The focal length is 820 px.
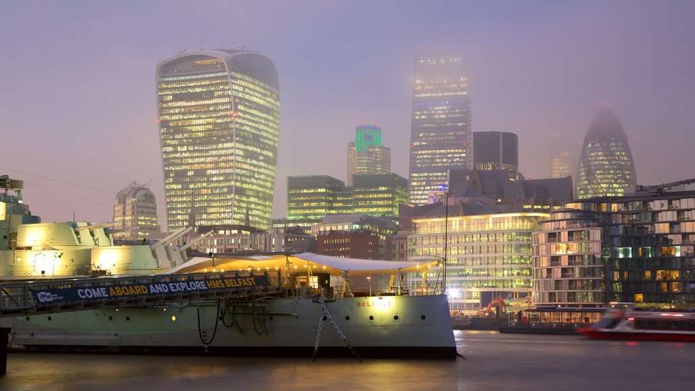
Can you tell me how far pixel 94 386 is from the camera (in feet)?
132

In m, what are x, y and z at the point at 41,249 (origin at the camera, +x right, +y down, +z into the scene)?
(-22.29, 3.93, 59.97)

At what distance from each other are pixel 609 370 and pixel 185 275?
89.4 ft

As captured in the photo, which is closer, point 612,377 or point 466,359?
point 612,377

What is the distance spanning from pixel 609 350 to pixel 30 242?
160 ft

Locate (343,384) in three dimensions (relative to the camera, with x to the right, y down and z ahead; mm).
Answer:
(-188, 9538, 41594)

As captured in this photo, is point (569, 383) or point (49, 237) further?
point (49, 237)

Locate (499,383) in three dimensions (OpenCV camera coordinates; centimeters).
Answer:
(812, 1003, 4391)

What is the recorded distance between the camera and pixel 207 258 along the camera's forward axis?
5800cm

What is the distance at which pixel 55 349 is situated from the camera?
57719mm

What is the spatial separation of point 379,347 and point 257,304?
852cm

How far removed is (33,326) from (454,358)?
2929 centimetres

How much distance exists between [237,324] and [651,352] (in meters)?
36.6

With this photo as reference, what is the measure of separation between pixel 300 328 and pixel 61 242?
19769mm

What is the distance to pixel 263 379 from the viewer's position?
143ft

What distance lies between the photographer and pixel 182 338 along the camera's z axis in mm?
55188

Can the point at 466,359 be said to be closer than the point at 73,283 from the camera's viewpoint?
No

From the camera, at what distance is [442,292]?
5388cm

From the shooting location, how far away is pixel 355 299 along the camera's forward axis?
2058 inches

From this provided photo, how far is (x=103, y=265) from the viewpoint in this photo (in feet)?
196

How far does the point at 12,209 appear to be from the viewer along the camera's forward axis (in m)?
62.7
